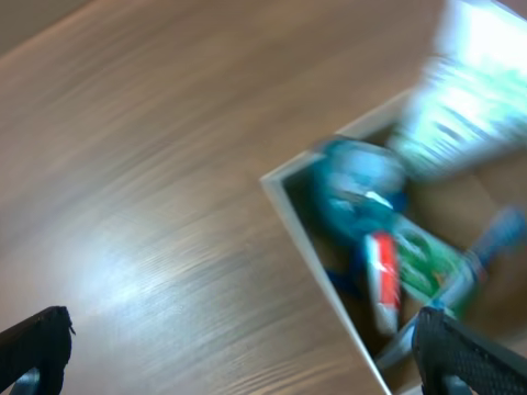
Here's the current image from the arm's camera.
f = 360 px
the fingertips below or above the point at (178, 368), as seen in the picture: Above.
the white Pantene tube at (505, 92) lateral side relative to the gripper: Right.
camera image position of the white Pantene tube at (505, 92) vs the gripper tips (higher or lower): Higher.
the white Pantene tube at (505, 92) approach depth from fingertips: 12cm.
